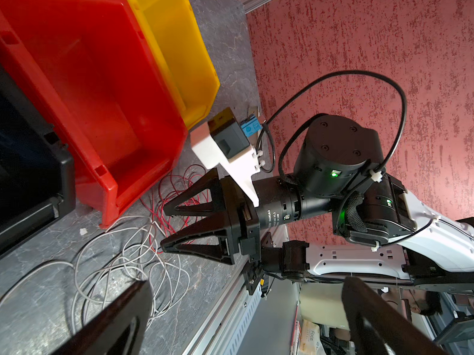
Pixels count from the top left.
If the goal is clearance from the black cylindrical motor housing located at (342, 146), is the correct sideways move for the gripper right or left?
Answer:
Left.
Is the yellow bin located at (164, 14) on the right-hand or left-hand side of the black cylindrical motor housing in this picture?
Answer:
Left.
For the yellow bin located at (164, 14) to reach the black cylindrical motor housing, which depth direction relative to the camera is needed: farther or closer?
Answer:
Closer.
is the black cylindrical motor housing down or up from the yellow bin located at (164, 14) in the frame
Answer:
Down.
